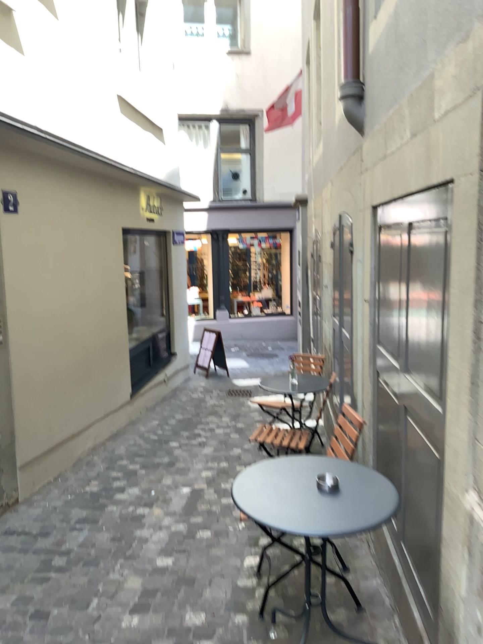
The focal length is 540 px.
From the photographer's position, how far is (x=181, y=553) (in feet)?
10.0

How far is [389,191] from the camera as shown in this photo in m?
2.31

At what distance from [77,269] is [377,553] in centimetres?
337

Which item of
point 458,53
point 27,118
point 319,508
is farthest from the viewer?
point 27,118

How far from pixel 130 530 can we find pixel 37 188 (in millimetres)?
2513

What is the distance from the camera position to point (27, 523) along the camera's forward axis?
3.44 metres

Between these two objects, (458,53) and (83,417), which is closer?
(458,53)

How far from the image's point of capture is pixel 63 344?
4449 millimetres

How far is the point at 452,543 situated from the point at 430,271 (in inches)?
33.4

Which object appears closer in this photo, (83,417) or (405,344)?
(405,344)

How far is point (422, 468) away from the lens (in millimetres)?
1938

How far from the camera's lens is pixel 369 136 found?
275cm

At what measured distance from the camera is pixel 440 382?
1.68m

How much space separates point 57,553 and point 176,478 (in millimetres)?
1337

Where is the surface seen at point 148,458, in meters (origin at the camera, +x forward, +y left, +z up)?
(4.80, 0.84, -1.23)

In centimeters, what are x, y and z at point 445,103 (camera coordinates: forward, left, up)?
(157, -59, 63)

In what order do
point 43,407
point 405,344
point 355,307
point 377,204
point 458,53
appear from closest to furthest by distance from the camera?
1. point 458,53
2. point 405,344
3. point 377,204
4. point 355,307
5. point 43,407

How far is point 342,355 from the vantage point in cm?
459

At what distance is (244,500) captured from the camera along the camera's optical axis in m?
1.85

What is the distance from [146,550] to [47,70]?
11.8ft

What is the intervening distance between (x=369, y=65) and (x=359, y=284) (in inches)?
44.9

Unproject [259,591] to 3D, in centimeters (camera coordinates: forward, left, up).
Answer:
(262, -8, -132)

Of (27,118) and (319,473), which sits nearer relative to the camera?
(319,473)
